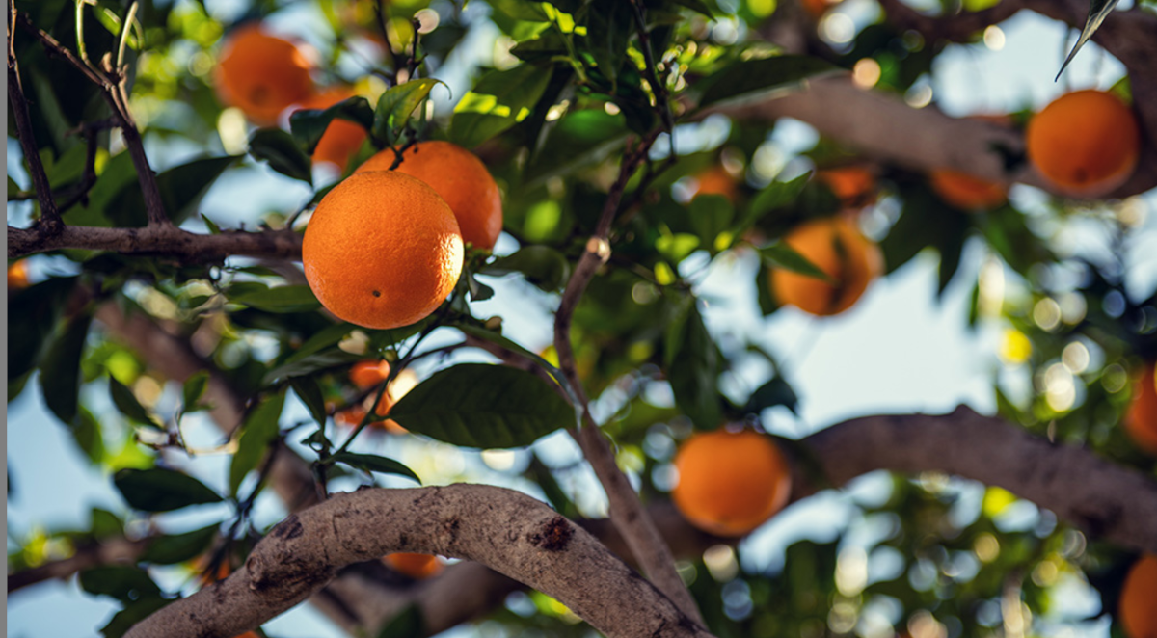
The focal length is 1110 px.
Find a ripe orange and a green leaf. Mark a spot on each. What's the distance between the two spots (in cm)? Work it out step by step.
Ripe orange: at (382, 250), depth ≈ 45.5 cm
Green leaf: at (482, 407), depth ≈ 55.8 cm
Difference across the image ≈ 8.0 cm
Depth difference = 55.8 − 45.5 = 10.3 cm
Straight-line distance = √(difference across the image² + depth difference²) = √(8.0² + 10.3²) = 13.0 cm
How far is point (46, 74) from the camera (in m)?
0.607
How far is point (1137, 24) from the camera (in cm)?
72.1
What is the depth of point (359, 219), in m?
0.458
